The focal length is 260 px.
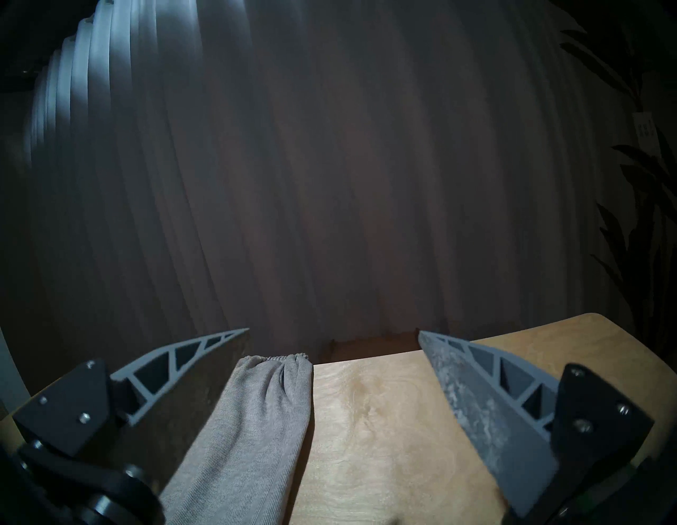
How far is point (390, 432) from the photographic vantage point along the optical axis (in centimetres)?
23.4

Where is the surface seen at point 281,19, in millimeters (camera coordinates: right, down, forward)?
(-205, -924, 838)

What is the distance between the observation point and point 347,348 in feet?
3.537

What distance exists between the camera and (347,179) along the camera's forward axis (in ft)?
3.033

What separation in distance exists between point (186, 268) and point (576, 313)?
163.3 cm

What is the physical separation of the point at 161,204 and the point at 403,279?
1089 millimetres

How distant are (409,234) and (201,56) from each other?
44.30 inches

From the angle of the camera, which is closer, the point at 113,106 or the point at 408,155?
the point at 408,155

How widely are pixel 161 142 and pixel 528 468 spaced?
1.383 m

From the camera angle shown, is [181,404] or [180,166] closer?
[181,404]

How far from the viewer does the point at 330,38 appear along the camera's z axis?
0.819 meters

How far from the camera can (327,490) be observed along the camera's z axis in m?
0.189

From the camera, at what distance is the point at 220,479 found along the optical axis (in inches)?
8.12

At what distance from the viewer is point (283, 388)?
32.8 centimetres

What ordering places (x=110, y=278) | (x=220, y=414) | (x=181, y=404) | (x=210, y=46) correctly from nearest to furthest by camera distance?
(x=181, y=404), (x=220, y=414), (x=210, y=46), (x=110, y=278)

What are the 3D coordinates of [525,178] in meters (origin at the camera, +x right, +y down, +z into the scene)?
(0.641, -0.272, 0.782)

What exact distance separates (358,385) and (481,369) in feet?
0.891

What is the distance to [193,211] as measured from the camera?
1.066 metres

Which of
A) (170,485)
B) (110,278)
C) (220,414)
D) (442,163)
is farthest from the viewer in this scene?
(110,278)

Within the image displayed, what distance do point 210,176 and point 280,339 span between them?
76.2 centimetres

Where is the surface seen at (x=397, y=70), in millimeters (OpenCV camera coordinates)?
(211, -636, 792)

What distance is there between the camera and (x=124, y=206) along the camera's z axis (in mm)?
1111

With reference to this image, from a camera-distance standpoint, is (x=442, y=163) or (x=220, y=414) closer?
(x=220, y=414)
